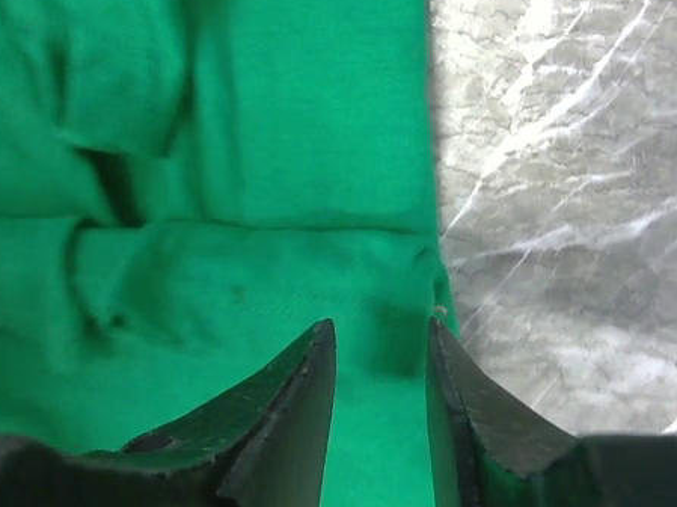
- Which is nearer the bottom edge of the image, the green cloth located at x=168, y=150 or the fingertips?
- the fingertips
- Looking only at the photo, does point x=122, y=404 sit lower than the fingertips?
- yes
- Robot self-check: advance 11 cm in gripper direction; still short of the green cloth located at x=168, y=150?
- no
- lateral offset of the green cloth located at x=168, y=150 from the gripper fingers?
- 6.8 cm left
